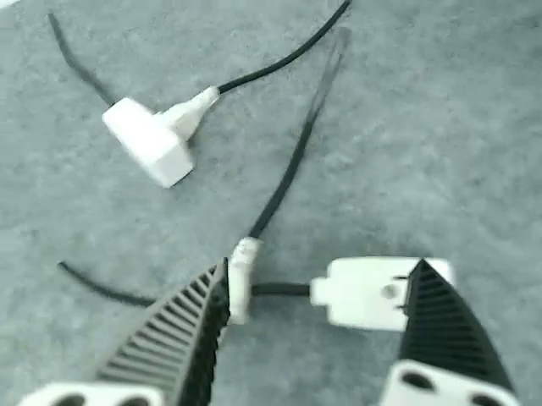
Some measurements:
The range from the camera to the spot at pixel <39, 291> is 0.197 m.
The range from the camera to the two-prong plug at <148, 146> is 0.191 m.
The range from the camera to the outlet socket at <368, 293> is 0.161 m.
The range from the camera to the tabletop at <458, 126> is 0.209 m.
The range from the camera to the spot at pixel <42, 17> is 0.287 m.
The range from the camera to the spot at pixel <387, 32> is 0.244 m.
